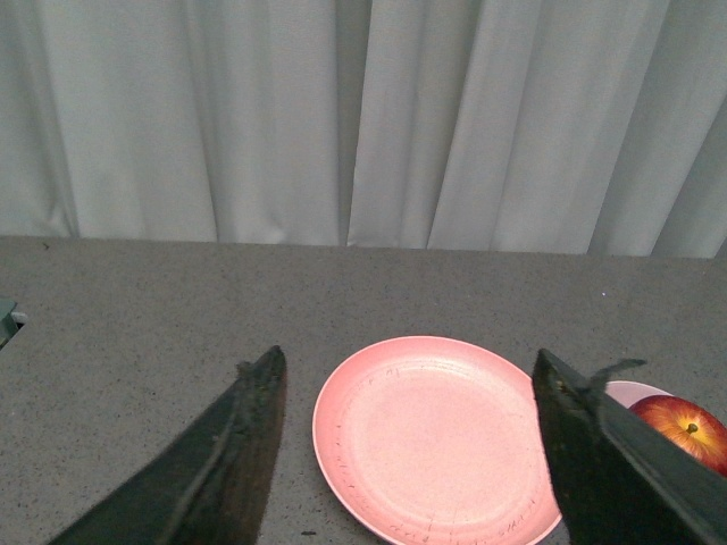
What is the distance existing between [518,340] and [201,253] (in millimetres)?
453

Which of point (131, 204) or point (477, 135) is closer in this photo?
point (477, 135)

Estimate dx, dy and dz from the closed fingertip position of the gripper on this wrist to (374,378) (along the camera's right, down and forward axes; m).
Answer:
(0.001, 0.082, 0.355)

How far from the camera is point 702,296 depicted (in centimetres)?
65.6

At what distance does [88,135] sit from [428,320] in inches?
20.02

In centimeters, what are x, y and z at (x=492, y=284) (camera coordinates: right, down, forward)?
(18.3, 0.7, 64.0)

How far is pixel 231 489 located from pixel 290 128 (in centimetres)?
59.0

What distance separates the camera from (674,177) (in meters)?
0.668

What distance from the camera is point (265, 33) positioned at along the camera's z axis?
21.23 inches

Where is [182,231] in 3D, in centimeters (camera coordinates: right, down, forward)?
(-27.3, -7.3, 68.4)

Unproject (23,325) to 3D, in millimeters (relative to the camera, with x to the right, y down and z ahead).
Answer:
(-389, 53, 514)

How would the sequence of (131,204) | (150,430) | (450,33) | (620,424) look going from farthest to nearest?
1. (131,204)
2. (450,33)
3. (150,430)
4. (620,424)

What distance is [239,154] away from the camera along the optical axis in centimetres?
62.5

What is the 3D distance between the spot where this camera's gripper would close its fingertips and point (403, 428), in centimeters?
33.4

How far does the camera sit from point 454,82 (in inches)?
23.11

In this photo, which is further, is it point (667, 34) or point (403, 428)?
point (667, 34)

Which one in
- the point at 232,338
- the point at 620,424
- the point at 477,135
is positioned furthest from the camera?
the point at 477,135

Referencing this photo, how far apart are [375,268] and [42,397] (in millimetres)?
416

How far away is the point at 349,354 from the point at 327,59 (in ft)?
1.181

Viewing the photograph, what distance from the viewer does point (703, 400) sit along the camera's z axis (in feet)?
1.588

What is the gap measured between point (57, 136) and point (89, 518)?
0.704 meters

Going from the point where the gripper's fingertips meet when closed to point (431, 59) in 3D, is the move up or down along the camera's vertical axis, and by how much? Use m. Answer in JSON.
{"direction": "up", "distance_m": 0.295}

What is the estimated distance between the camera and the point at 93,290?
575mm

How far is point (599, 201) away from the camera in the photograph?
0.687 m

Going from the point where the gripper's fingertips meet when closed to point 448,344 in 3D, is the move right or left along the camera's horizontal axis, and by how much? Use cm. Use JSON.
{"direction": "right", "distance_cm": 8.1}

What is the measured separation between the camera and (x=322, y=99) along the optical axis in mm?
580

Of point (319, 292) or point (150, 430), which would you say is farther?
point (319, 292)
